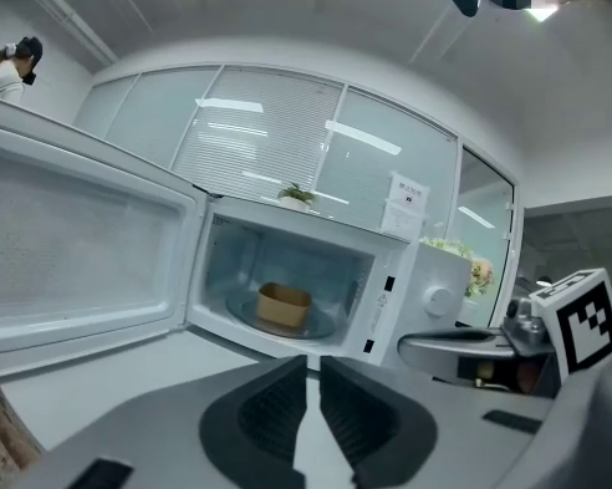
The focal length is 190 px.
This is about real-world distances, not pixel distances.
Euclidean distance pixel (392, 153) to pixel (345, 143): 0.4 meters
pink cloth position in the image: not in frame
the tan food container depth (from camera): 0.3 meters
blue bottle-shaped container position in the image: blue bottle-shaped container not visible
